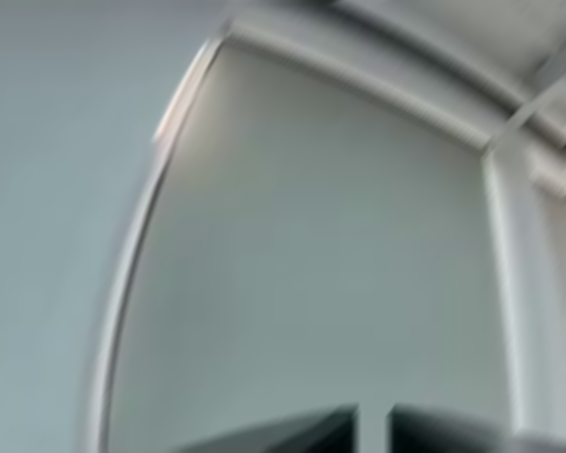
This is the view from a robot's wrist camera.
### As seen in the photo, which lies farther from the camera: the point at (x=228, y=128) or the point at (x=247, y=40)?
The point at (x=247, y=40)

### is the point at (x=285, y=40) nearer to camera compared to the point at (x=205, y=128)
No

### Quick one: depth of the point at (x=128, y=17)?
114 centimetres

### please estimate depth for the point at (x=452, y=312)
121 centimetres

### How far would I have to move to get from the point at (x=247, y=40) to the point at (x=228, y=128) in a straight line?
54 centimetres

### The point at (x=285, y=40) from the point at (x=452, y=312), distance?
151 centimetres

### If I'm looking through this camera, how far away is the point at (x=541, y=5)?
117 centimetres

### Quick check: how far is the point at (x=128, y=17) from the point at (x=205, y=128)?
56 centimetres

